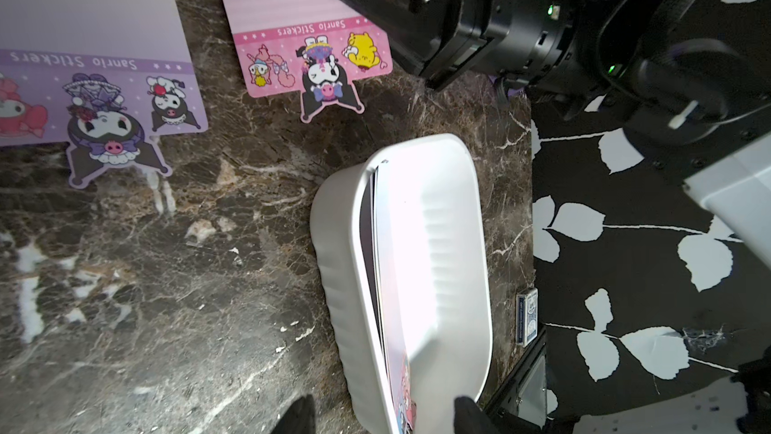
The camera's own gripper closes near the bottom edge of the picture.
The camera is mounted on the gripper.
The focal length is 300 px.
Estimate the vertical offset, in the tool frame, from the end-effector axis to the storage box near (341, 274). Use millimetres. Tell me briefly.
Move the gripper 23 millimetres down.
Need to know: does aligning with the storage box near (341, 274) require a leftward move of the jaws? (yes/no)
Yes.
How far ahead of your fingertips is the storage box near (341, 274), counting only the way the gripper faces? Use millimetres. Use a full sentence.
The approach depth from the fingertips to the storage box near (341, 274) is about 108 millimetres.
